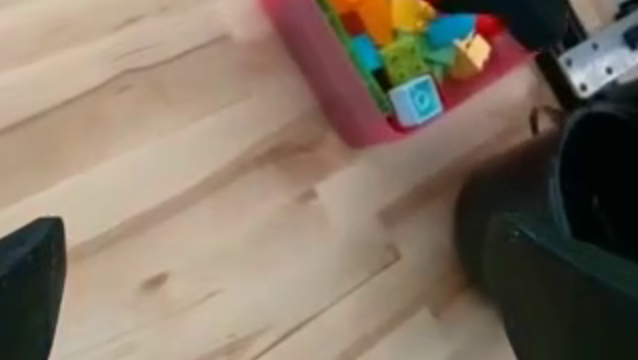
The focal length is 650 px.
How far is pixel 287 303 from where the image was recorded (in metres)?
0.500

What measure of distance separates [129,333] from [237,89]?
0.207 m

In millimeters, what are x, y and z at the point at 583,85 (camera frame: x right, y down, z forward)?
(272, -101, 716)

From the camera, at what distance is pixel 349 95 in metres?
0.525

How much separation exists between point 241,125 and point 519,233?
425 mm

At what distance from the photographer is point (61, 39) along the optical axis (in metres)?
0.451

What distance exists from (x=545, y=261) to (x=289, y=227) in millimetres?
424

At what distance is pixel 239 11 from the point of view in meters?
0.539

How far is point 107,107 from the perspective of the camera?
0.458 meters

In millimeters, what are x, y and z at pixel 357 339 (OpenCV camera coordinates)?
(27, 123, 525)

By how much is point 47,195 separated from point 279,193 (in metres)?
0.180

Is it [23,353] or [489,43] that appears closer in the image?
[23,353]

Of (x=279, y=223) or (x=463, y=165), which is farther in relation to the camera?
(x=463, y=165)

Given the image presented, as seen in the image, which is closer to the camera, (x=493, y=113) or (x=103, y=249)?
(x=103, y=249)

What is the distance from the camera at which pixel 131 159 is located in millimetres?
460

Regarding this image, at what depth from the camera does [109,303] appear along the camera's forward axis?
0.429 m

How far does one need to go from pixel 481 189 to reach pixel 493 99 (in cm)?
13.5

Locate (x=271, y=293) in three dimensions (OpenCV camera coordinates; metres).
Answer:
(-0.038, 0.084, 0.495)

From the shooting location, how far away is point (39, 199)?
16.49 inches

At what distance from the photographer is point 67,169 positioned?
43.3 centimetres

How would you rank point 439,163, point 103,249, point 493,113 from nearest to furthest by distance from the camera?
point 103,249 < point 439,163 < point 493,113

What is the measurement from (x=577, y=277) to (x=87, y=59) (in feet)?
1.422

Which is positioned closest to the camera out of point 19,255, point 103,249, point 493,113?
point 19,255
